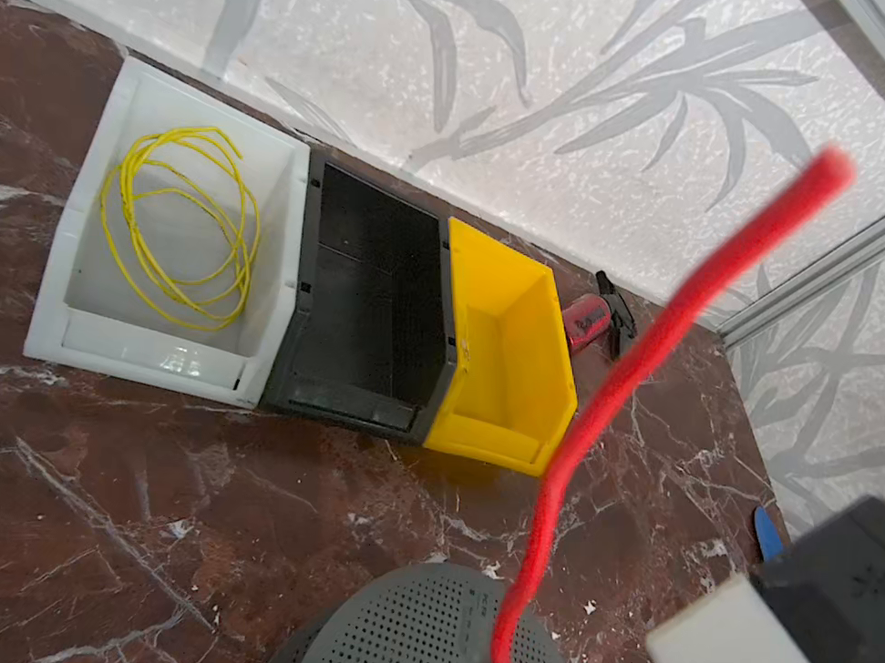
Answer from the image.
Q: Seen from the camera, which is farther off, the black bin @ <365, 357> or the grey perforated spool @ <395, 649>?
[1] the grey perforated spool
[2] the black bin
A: 2
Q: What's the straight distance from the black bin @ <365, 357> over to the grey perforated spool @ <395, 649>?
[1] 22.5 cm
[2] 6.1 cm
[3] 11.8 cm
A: 1
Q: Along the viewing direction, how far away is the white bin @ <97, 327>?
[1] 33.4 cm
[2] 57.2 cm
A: 1
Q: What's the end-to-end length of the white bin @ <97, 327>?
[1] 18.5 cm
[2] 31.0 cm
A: 1
